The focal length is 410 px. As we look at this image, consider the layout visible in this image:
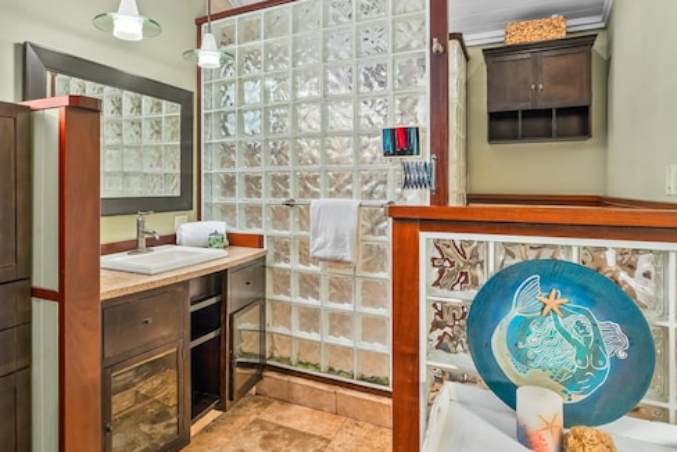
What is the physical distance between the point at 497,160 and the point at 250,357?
8.38 feet

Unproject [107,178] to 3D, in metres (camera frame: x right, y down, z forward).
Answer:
(-1.19, -0.25, 2.01)

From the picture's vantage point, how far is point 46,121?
4.08 ft

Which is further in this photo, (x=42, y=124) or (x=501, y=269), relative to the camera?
(x=42, y=124)

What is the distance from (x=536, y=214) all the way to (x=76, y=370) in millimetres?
1426

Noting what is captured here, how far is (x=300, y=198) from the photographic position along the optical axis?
2409 millimetres

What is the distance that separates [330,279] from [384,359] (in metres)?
0.52

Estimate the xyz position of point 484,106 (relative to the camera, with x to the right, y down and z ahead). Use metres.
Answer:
(1.21, -1.01, 3.59)

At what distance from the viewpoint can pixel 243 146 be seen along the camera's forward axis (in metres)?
2.52

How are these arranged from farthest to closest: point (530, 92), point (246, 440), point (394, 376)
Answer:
point (530, 92), point (246, 440), point (394, 376)

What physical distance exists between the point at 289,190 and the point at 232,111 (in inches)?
25.3

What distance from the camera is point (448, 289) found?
1058mm

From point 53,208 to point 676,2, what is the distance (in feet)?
7.51

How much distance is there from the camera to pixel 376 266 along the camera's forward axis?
2.27 m

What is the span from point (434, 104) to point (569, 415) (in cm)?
152

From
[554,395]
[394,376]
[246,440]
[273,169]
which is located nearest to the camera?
[554,395]

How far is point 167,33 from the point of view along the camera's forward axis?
238cm

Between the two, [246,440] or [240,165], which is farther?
[240,165]

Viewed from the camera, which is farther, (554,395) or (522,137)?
(522,137)

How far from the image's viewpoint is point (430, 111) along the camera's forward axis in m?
2.10

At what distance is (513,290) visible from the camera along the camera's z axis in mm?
976

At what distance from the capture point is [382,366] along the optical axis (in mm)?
2307

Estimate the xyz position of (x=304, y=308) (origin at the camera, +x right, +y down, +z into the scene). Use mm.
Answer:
(-210, 485, 2450)
